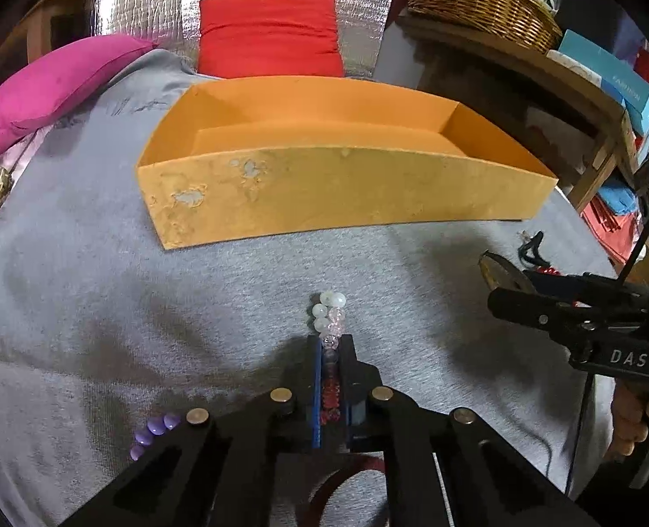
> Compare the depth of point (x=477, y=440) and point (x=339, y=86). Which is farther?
point (x=339, y=86)
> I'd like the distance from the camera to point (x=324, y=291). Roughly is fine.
approx. 148 mm
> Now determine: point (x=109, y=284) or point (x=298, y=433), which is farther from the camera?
point (x=109, y=284)
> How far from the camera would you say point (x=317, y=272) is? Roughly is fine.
approx. 156 mm
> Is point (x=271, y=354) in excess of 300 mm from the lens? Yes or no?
no
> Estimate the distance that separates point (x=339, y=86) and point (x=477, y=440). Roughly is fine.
approx. 337 mm
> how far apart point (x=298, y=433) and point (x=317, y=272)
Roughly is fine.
approx. 102 mm
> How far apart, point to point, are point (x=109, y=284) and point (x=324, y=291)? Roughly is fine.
approx. 142 mm
